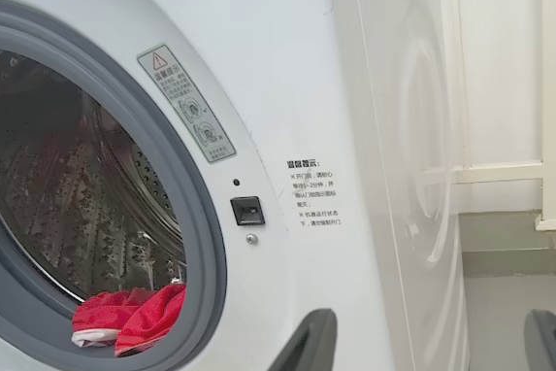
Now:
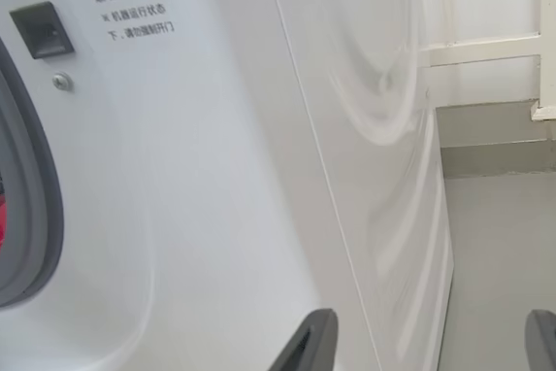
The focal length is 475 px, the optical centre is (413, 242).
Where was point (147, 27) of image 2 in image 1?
[325, 221]
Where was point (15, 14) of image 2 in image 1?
[232, 201]
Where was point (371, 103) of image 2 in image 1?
[425, 241]
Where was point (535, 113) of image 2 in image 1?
[538, 224]
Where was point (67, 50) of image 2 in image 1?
[261, 223]
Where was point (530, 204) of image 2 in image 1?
[536, 304]
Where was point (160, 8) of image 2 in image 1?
[335, 212]
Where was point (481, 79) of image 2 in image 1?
[493, 193]
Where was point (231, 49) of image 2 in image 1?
[370, 234]
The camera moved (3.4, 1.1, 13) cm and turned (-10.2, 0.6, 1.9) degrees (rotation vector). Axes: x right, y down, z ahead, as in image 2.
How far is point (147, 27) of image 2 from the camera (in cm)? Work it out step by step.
In image 1: (325, 221)
Lens distortion: small
Without the rotation = (325, 221) rotated by (10.2, -0.6, -1.9) degrees = (316, 138)
Parallax in x = 316 - 147 = 169 px
Pixels from centre = 316 - 413 = -97 px
Depth = (focal length * move right - pixels from centre * move ahead) / parallax = (475 * 3.4 - (-97) * 13) / 169 = (1615 - (-1261)) / 169 = 2876 / 169 = 17.0 cm
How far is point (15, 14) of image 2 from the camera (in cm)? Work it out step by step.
In image 1: (232, 201)
Lens distortion: too large to triangulate
Depth: about 19.0 cm
